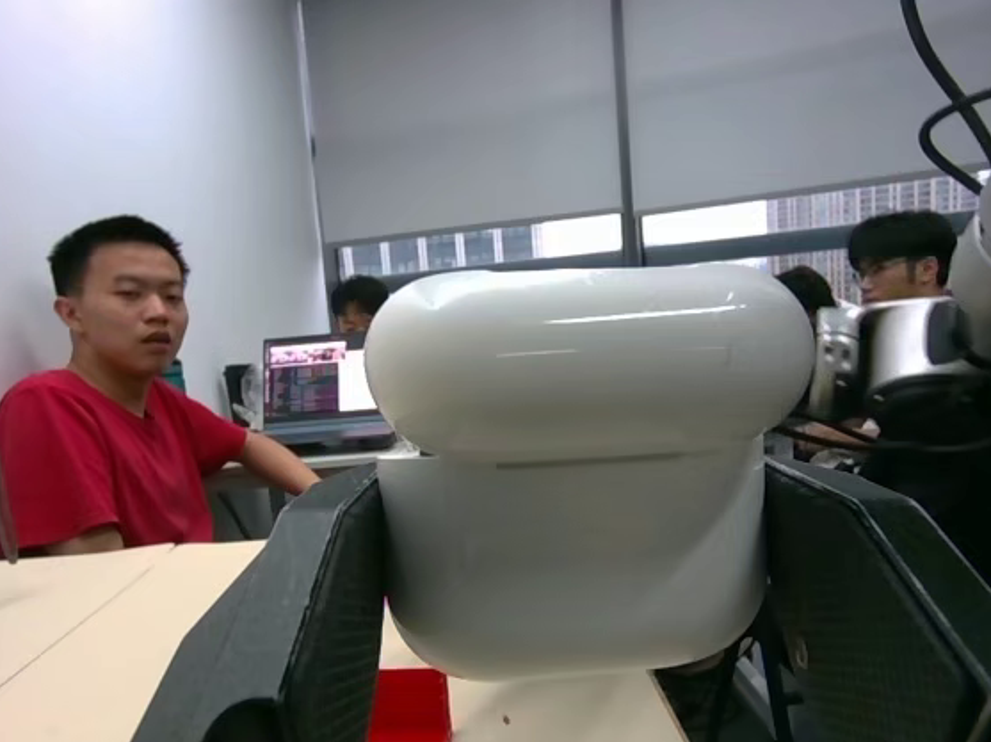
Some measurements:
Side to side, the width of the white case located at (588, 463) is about 5.0 cm.
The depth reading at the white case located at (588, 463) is 8.6 cm.
